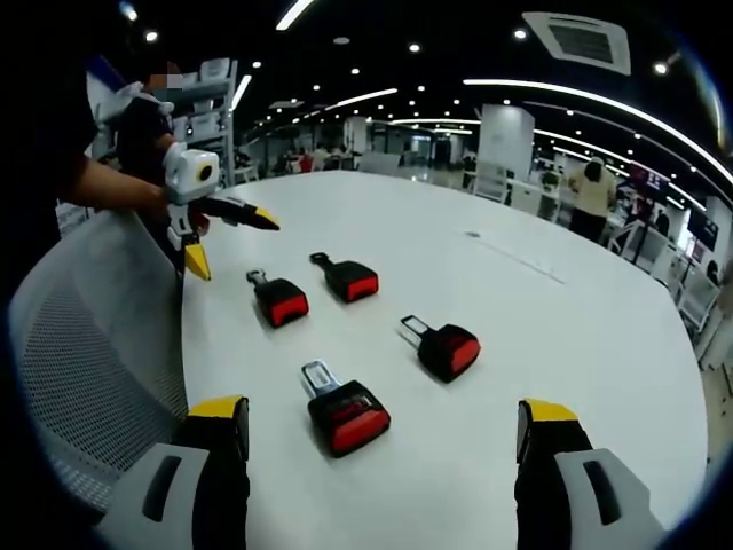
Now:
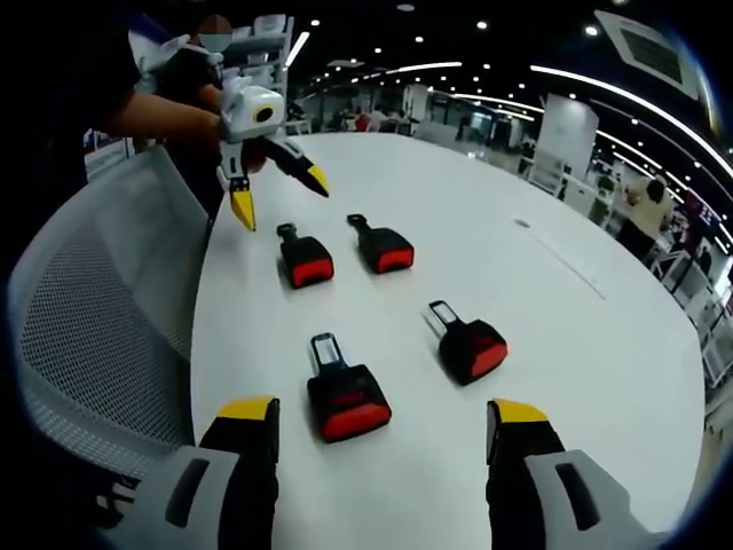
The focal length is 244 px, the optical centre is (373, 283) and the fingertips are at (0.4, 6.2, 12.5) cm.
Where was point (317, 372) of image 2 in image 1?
[314, 396]
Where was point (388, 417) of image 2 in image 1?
[388, 421]
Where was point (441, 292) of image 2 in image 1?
[409, 308]
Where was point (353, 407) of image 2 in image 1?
[354, 417]
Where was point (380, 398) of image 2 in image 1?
[377, 405]
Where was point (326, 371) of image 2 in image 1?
[322, 393]
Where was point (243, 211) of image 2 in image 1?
[197, 262]
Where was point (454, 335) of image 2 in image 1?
[428, 342]
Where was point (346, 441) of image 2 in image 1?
[354, 452]
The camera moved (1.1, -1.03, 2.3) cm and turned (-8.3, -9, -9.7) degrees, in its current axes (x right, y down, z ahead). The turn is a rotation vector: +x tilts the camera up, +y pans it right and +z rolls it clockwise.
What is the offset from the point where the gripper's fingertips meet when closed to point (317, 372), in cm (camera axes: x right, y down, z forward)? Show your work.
Match in image 1: (314, 396)
Lens distortion: too large to triangulate
Estimated depth ≈ 18.7 cm
Right of the camera ≈ -4.6 cm
Down from the camera ≈ 7.3 cm
From the fingertips = (right, down, depth) − fingertips = (-4.6, 7.3, 18.7) − (0.4, 6.2, 12.5) = (-5.0, 1.1, 6.2) cm
Would the fingertips close on that exact spot? no
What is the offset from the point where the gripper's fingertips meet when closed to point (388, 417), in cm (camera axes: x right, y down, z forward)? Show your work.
Match in image 1: (388, 421)
Lens distortion: significant, but it mostly cancels in the depth
Without the rotation = (388, 421) rotated by (8.3, 9, 9.7) degrees = (405, 383)
Shift in y = 383 − 417 = -34 px
Pixels from centre = 383 − 283 = 100 px
Depth = (focal length × move down − pixels from centre × move ahead) / shift = (244 × (-1.03) − 100 × 2.3) / (-34) = (-251.32 − 230) / (-34) = -481.32 / (-34) = 14.2 cm
Right of the camera ≈ 1.0 cm
Down from the camera ≈ 8.8 cm
From the fingertips = (right, down, depth) − fingertips = (1.0, 8.8, 14.2) − (0.4, 6.2, 12.5) = (0.6, 2.6, 1.7) cm
Would the fingertips close on that exact spot? no
